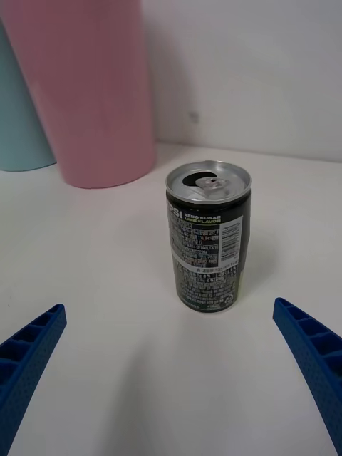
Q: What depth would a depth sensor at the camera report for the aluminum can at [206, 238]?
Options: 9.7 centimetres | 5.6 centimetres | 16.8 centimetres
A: 16.8 centimetres
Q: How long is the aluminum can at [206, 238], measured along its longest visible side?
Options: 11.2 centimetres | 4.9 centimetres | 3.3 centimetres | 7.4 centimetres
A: 11.2 centimetres
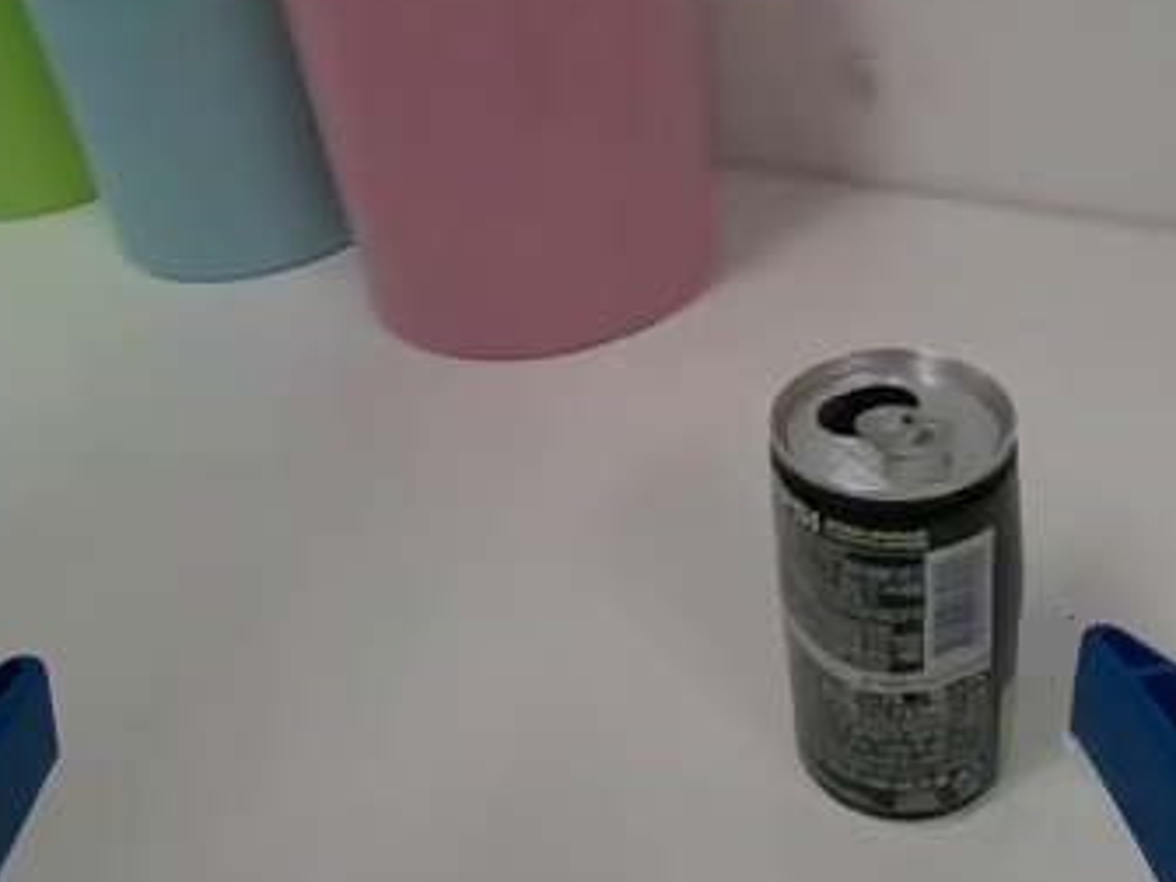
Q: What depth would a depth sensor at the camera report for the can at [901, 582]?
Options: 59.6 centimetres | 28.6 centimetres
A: 28.6 centimetres
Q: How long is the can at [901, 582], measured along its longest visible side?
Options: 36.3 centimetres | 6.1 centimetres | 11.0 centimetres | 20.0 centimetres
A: 11.0 centimetres
